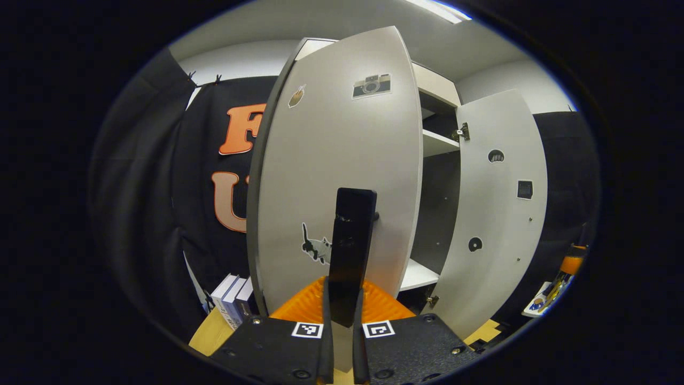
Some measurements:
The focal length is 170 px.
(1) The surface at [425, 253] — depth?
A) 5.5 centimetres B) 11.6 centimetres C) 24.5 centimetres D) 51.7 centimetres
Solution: D)
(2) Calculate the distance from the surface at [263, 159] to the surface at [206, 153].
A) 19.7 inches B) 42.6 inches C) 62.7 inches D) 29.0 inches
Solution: D)
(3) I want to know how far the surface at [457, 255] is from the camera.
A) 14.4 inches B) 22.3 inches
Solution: A)
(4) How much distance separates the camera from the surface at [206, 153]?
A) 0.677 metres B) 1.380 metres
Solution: A)
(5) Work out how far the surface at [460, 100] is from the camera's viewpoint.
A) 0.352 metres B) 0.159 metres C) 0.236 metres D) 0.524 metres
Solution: A)
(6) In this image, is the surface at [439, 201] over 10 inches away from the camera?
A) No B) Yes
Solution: B)
